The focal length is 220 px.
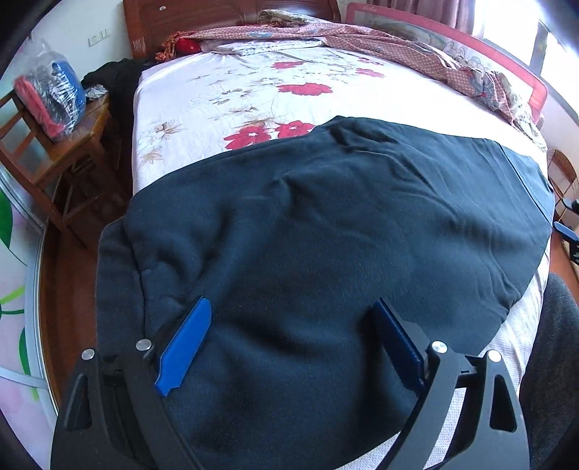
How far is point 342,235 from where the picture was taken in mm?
136

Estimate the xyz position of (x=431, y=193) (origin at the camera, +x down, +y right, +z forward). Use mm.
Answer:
(-42, 120, 157)

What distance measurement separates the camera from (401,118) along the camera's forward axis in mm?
306

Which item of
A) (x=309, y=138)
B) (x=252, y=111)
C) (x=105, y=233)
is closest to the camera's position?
(x=105, y=233)

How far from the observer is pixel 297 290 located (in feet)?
0.38

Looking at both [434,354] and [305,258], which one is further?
[305,258]

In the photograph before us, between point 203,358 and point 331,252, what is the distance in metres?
0.09

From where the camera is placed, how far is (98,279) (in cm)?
9.7

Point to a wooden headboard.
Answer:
(216, 14)

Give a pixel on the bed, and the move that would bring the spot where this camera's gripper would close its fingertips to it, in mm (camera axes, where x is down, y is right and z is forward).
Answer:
(253,94), offset (-305, -65, 205)

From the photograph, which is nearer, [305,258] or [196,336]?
[196,336]

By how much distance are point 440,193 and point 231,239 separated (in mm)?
177

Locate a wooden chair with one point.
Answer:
(53,147)

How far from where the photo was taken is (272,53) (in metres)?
0.61

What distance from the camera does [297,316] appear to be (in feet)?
0.35

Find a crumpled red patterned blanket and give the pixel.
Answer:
(398,43)

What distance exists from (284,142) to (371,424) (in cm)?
21.1

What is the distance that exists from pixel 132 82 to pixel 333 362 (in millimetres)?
1385

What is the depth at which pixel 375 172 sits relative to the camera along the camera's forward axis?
0.16m

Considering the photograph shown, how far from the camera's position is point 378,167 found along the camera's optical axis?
16.6 centimetres

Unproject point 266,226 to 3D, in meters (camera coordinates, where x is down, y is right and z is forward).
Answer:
(-0.010, -0.014, 0.137)
